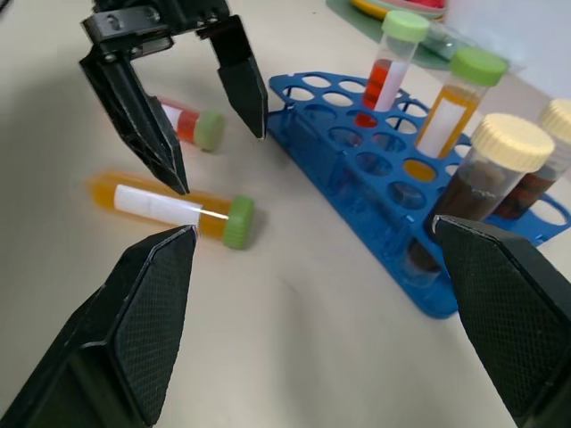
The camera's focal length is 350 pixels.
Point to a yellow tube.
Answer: column 170, row 206
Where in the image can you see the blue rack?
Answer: column 375, row 170
